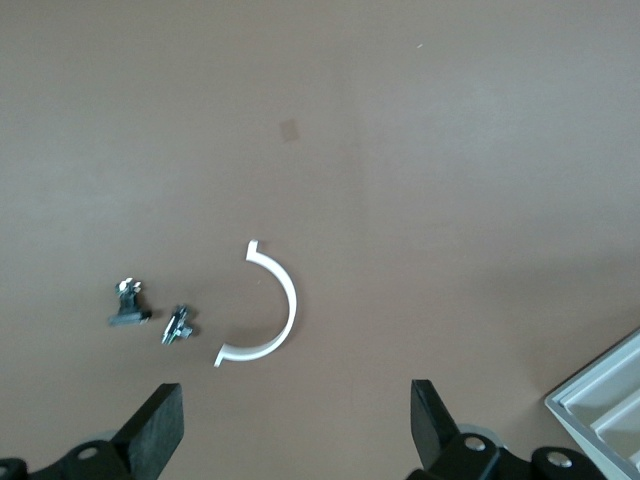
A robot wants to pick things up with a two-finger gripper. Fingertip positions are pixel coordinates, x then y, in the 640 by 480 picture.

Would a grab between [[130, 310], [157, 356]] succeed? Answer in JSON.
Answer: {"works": false, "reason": "finger_hits_object"}

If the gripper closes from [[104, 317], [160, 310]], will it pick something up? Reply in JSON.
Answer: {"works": true}

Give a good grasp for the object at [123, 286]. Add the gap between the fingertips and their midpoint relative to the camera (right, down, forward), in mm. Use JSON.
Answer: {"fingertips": [[112, 279], [147, 327]], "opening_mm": 88, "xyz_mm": [-289, 89, 578]}

